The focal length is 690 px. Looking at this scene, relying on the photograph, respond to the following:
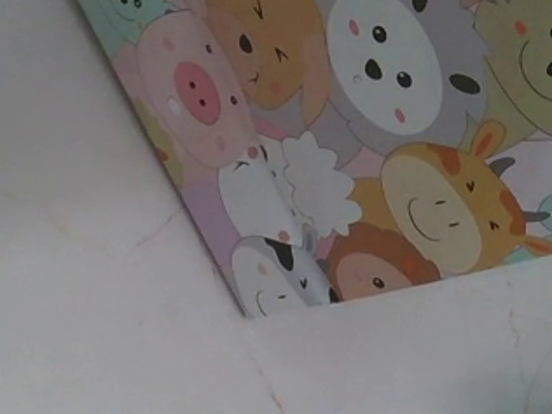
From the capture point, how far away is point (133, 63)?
317 millimetres

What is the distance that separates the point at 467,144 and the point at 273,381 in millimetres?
167

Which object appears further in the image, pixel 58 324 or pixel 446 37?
pixel 58 324

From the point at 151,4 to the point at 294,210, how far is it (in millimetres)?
108

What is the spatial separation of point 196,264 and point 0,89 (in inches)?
4.69

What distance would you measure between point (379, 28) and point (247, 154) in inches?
3.60

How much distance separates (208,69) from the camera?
0.302m

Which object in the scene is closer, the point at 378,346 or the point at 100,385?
the point at 100,385

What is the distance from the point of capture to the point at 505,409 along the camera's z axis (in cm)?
47.9

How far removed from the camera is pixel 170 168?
33.2 centimetres

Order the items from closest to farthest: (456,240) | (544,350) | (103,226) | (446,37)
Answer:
(446,37)
(456,240)
(103,226)
(544,350)

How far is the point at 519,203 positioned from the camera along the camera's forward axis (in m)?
0.241

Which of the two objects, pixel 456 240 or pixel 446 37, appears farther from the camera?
pixel 456 240

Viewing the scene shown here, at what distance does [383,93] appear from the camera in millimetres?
255

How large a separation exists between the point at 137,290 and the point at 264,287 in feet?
0.207

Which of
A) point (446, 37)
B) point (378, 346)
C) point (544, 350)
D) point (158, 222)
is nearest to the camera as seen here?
point (446, 37)

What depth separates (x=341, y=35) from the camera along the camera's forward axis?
10.07 inches

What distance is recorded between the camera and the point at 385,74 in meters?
0.251

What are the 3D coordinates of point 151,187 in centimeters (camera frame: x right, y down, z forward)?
(-6.0, -0.9, 33.1)

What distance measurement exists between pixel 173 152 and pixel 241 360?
108 millimetres

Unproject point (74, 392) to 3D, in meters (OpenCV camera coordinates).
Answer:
(-0.085, 0.077, 0.277)

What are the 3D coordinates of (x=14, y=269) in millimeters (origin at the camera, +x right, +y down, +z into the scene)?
(-107, 26, 275)

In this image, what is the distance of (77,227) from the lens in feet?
0.981
